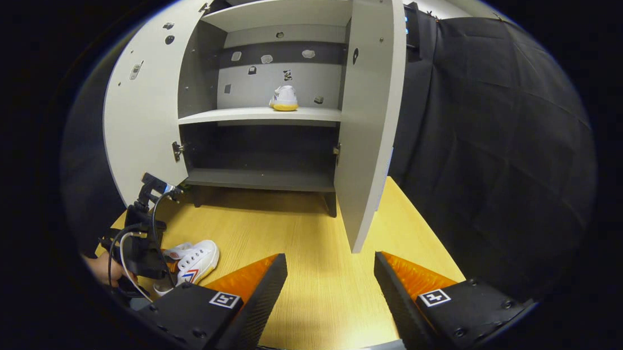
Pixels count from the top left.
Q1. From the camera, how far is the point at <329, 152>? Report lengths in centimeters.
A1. About 75.7 cm

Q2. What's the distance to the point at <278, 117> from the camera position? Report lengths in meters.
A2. About 0.388 m

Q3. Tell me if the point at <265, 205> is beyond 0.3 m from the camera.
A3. Yes

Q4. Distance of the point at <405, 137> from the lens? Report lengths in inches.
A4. About 34.0 in

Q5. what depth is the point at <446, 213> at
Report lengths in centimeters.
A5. About 68.4 cm

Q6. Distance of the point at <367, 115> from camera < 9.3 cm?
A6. No

